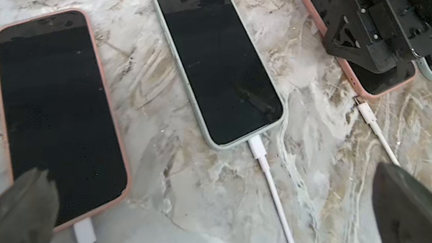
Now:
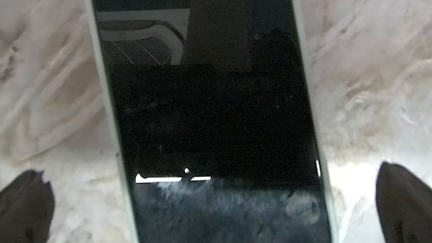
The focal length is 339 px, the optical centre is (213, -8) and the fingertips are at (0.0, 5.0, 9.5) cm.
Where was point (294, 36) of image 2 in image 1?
[244, 31]
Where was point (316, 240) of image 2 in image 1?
[275, 108]
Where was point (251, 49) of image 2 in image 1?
[231, 38]
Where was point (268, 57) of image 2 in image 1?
[238, 42]
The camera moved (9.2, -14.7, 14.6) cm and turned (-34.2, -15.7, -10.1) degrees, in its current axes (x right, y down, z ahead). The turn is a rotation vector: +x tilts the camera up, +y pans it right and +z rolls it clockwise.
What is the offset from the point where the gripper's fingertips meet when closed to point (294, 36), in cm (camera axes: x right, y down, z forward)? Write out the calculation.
Same point in image 1: (244, 31)
Lens distortion: small
Without the rotation = (244, 31) rotated by (34.2, 15.7, 10.1) degrees = (367, -175)
Disparity in y = -175 − 36 = -211 px
Pixels from centre = -175 − (-8) = -167 px
Depth = (focal length × move down − pixels from centre × move ahead) / disparity = (339 × (-14.7) − (-167) × 14.6) / (-211) = (-4983.3 − (-2438.2)) / (-211) = -2545.1 / (-211) = 12.1 cm
Right of the camera = (x − centre x) × depth / focal length = (294 − 213) × 12.1 / 339 = 2.9 cm
Down from the camera = (y − centre y) × depth / focal length = (36 − (-8)) × 12.1 / 339 = 1.6 cm
Offset = (right, down, depth) − fingertips = (2.9, 1.6, 12.1) − (0.0, 5.0, 9.5) = (2.9, -3.4, 2.6) cm
Would the fingertips close on that exact spot? no
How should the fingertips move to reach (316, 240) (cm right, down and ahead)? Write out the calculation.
Same point in image 1: (275, 108)
Lens distortion: small
Without the rotation = (275, 108) rotated by (34.2, 15.7, 10.1) degrees = (373, -81)
Disparity in y = -81 − 240 = -321 px
Pixels from centre = -81 − (-8) = -73 px
Depth = (focal length × move down − pixels from centre × move ahead) / disparity = (339 × (-14.7) − (-73) × 14.6) / (-321) = (-4983.3 − (-1065.8)) / (-321) = -3917.5 / (-321) = 12.2 cm
Right of the camera ≈ 3.7 cm
Down from the camera ≈ 8.3 cm
Offset = (right, down, depth) − fingertips = (3.7, 8.3, 12.2) − (0.0, 5.0, 9.5) = (3.7, 3.3, 2.7) cm
Would the fingertips close on that exact spot? no
